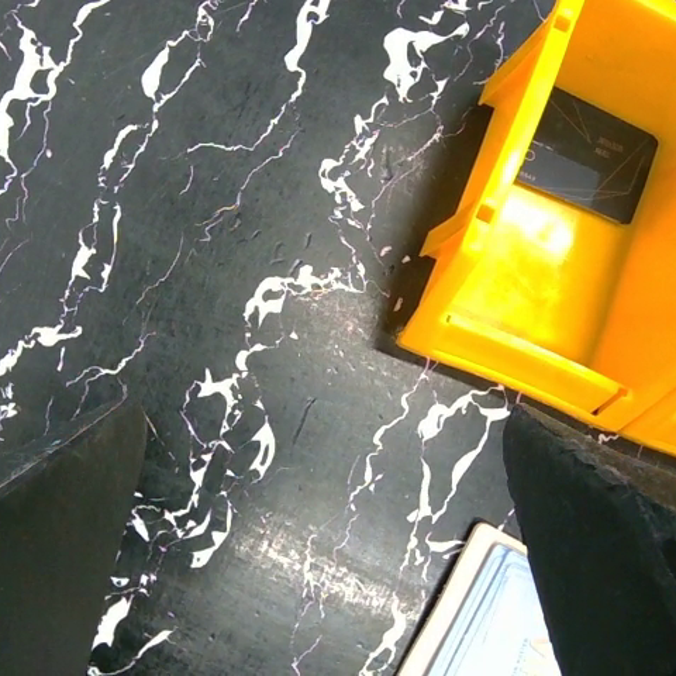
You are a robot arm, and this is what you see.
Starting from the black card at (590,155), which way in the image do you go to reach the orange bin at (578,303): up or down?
Down

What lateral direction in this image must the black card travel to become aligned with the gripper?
Left

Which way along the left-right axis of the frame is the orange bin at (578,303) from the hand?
Right

